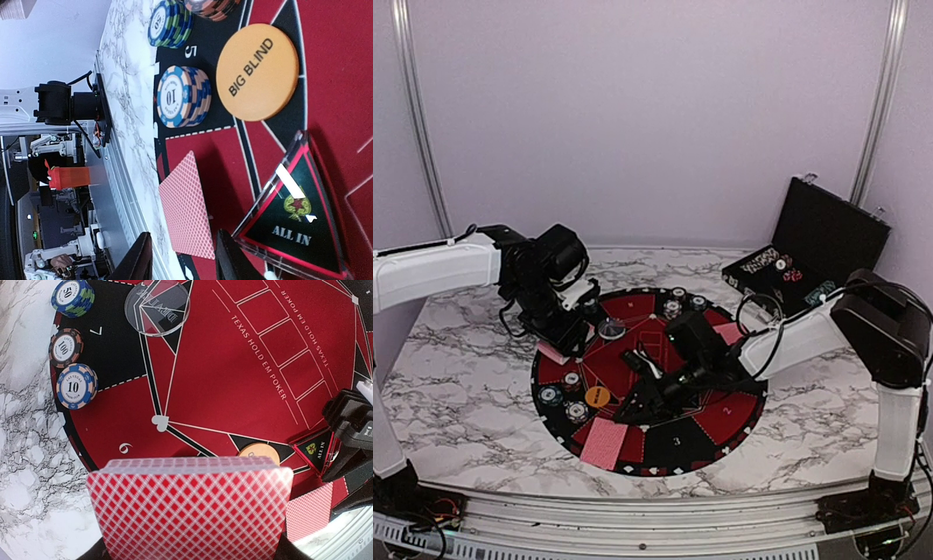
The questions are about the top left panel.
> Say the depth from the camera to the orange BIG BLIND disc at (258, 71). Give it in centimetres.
8.5 cm.
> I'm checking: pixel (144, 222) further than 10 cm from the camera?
Yes.
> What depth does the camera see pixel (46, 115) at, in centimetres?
31.9 cm.
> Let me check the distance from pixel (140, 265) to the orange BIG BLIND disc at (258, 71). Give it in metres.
0.100 m.
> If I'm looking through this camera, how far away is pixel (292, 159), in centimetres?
7.1 cm.
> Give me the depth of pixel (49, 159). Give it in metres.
1.159 m.
